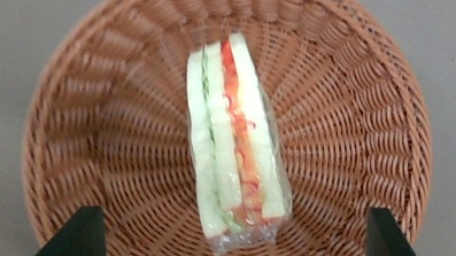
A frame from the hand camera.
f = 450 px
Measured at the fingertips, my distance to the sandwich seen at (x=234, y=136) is 100 millimetres.
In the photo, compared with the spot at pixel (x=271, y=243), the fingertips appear higher.
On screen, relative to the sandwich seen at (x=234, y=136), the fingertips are lower.
